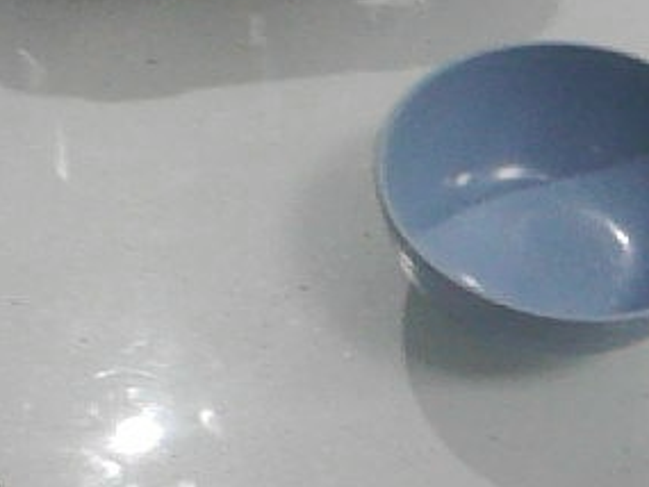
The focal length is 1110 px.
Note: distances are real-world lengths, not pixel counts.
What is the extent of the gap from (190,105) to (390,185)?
0.127 metres

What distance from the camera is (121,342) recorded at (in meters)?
0.414

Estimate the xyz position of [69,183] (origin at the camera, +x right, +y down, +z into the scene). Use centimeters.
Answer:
(-10.6, -2.5, 46.6)

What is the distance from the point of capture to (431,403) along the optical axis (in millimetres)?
398

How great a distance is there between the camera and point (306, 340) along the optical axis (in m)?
0.416

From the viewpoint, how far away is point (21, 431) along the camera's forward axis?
389 mm

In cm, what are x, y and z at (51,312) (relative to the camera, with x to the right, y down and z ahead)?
(-10.4, 2.6, 42.3)

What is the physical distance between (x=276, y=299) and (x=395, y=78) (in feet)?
0.447

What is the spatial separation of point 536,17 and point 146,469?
29.2 cm

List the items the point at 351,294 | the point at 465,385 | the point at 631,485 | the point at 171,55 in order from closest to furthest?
1. the point at 631,485
2. the point at 465,385
3. the point at 351,294
4. the point at 171,55

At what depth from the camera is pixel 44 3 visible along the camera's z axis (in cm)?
54.0

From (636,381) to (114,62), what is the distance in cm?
27.0

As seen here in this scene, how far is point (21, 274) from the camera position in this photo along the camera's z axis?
0.435m

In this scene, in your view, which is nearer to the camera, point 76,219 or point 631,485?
point 631,485

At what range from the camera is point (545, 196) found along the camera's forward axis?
1.499ft

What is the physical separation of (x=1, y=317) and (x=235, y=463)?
0.361ft

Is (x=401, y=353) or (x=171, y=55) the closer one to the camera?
(x=401, y=353)

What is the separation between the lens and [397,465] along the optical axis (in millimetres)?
382

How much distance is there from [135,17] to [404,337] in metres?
0.219

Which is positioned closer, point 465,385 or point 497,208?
point 465,385

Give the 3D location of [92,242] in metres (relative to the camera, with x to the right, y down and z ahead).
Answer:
(-0.092, 0.000, 0.445)

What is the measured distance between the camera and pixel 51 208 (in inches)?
17.97

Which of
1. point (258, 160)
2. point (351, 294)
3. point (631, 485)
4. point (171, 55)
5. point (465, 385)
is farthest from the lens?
point (171, 55)
